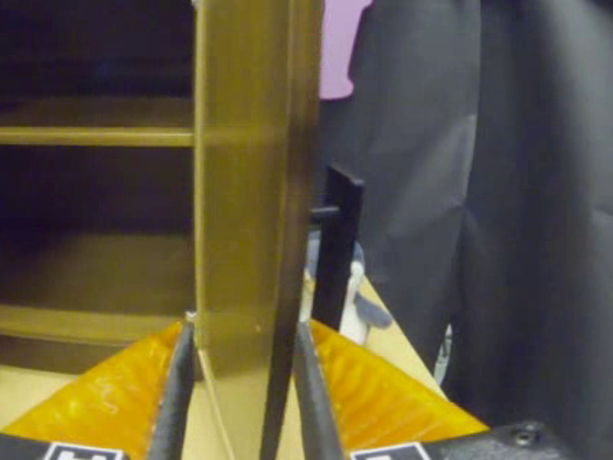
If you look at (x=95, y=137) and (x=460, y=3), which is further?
(x=460, y=3)

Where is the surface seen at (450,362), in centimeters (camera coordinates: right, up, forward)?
(39.5, -41.9, 118.3)

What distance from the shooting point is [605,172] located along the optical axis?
62.0cm

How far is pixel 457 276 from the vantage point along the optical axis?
114.2cm

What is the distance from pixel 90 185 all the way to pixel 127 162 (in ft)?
0.295

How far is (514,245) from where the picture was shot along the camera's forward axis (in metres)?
0.883

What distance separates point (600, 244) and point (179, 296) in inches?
25.75

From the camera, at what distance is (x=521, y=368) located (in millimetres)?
857

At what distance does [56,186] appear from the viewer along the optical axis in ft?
2.466

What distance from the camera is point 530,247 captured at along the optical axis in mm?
826

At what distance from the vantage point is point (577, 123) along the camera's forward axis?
0.645 m

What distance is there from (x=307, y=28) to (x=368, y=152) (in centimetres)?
99.3

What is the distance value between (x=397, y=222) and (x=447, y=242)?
14.4 centimetres

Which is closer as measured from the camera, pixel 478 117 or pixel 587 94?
pixel 587 94

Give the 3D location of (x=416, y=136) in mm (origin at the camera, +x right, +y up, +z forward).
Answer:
(270, 248, 1084)

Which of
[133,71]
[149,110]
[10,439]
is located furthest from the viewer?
[133,71]

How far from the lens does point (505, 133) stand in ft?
2.852

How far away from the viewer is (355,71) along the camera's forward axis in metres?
0.999

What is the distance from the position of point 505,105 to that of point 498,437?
90.7 centimetres

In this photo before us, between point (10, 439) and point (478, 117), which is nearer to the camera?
point (10, 439)

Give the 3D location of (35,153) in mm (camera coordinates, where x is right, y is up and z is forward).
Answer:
(-482, 140, 716)

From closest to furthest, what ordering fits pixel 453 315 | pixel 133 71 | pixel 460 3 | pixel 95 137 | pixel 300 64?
pixel 300 64
pixel 95 137
pixel 133 71
pixel 460 3
pixel 453 315

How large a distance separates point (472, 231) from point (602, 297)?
43.8cm
